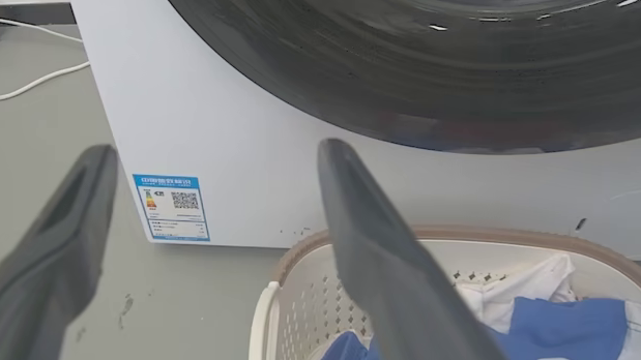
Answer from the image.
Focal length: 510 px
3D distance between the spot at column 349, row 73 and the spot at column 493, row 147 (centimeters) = 12.2
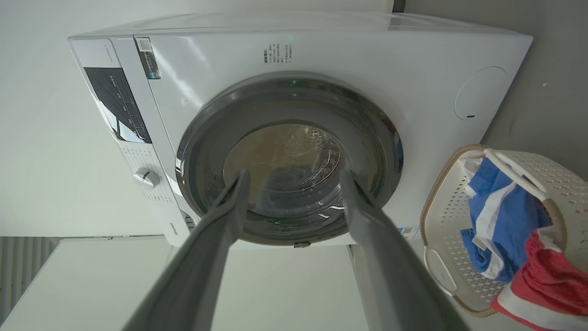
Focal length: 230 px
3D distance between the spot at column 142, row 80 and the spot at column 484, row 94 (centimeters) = 65.5
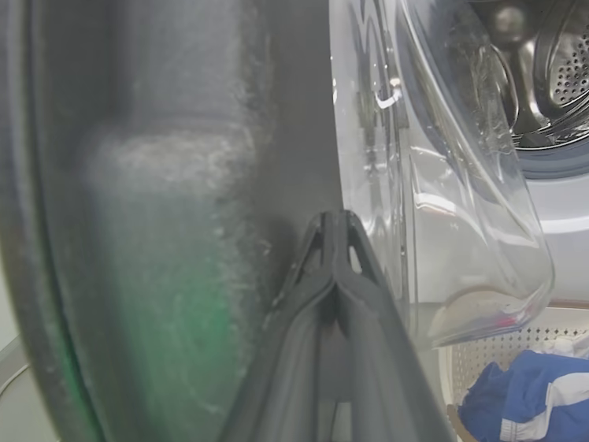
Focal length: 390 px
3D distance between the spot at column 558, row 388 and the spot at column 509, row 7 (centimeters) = 47.3
